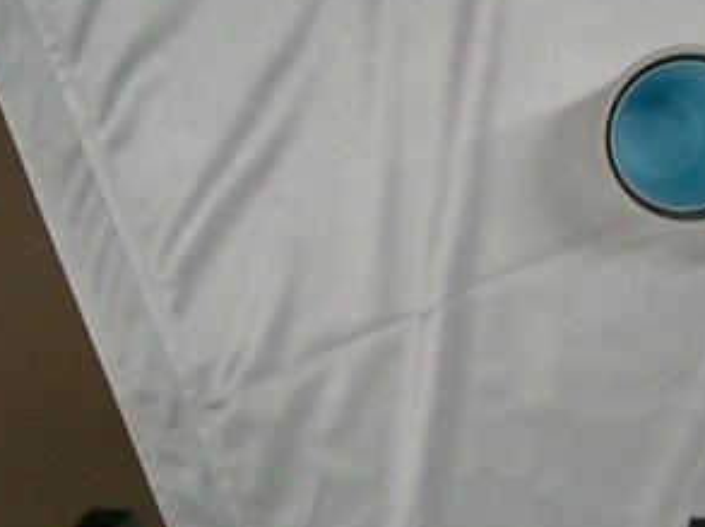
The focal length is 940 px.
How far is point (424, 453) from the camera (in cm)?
58.4
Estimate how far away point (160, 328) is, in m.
0.585
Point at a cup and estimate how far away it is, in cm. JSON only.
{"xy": [689, 135], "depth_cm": 54.7}
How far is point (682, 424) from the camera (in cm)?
57.5
